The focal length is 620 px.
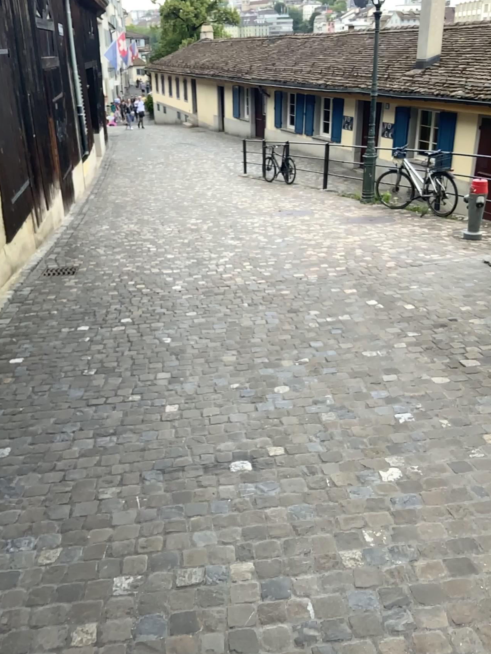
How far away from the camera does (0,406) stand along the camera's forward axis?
3.67 meters

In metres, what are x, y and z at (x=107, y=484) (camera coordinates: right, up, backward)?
(-0.61, -0.70, -2.75)

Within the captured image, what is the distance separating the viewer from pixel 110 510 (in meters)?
2.56

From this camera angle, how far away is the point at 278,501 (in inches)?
100

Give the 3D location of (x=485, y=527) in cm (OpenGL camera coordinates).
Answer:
(89, -74, -231)

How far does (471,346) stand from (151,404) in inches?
82.9

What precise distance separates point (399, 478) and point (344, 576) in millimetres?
652

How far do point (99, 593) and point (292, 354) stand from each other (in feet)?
7.59

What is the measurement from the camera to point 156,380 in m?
3.85

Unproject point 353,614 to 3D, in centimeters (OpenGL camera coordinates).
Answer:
(34, -90, -196)

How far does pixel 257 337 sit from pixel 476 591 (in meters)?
2.67

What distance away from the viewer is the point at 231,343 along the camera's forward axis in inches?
173

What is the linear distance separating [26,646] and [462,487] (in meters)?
1.72

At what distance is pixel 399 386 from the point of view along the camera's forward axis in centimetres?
357

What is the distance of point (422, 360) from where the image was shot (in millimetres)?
3906

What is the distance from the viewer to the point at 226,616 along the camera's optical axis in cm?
198

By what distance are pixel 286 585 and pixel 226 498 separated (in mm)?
567

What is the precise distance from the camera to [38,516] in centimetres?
255
